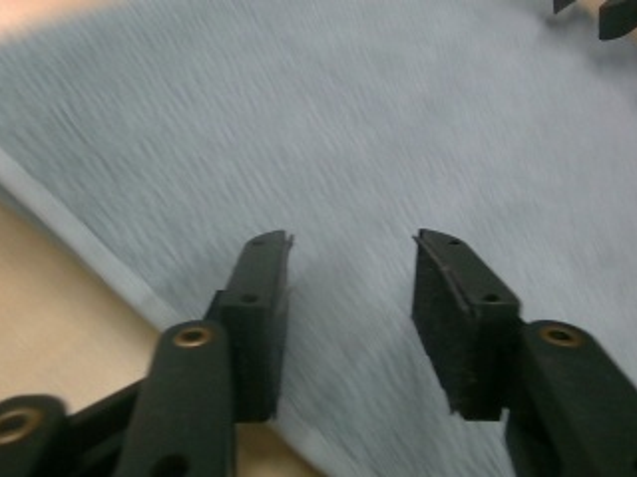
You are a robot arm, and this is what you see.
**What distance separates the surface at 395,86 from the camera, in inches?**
8.4 inches

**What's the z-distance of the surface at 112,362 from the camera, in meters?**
0.117 meters

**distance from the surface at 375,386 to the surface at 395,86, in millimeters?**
156 millimeters

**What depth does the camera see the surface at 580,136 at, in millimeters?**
247 millimeters

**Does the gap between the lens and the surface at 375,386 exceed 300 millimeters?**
no

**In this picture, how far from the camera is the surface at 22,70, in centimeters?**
12.5 centimeters

